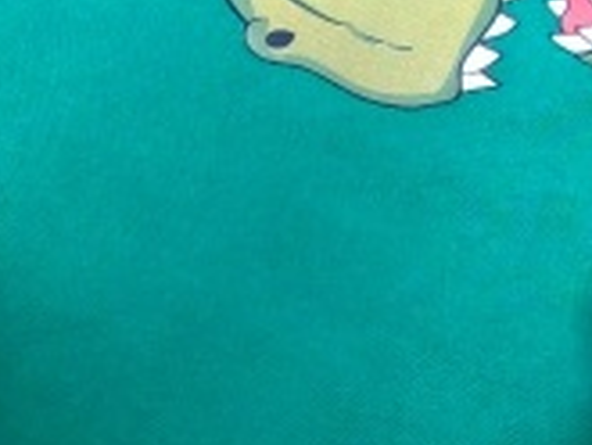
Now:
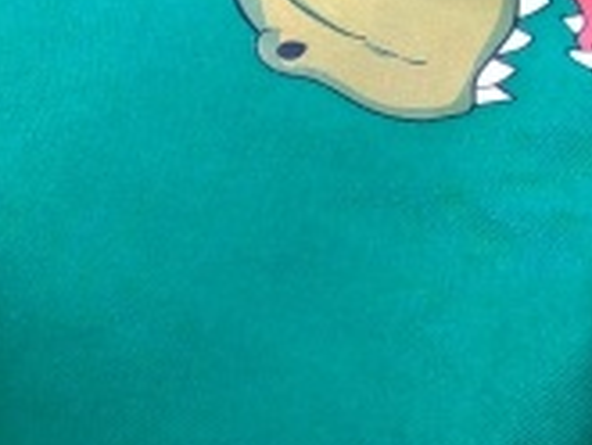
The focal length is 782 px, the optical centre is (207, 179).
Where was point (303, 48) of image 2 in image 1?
[291, 37]
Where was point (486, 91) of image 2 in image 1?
[472, 77]
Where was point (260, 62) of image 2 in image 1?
[249, 52]
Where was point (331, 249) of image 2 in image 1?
[325, 235]
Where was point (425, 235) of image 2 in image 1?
[417, 219]
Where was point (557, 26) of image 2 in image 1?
[541, 10]
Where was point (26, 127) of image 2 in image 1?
[20, 123]
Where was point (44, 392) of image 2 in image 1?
[46, 384]
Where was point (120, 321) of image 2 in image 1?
[118, 312]
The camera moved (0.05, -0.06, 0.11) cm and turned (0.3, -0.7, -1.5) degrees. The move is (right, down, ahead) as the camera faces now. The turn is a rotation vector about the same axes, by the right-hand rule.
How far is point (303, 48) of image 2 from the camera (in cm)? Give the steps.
Same point in image 1: (291, 37)
Lens distortion: small
Without the rotation = (291, 37) rotated by (-0.3, 0.7, 1.5) degrees = (304, 43)
Disparity in y = 43 - 48 = -5 px, too small to triangulate
Estimated depth ≈ 11.6 cm
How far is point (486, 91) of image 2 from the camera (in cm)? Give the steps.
Same point in image 1: (472, 77)
Lens distortion: small
Without the rotation = (472, 77) rotated by (-0.3, 0.7, 1.5) degrees = (485, 88)
Disparity in y = 88 - 91 = -3 px, too small to triangulate
Estimated depth ≈ 11.3 cm
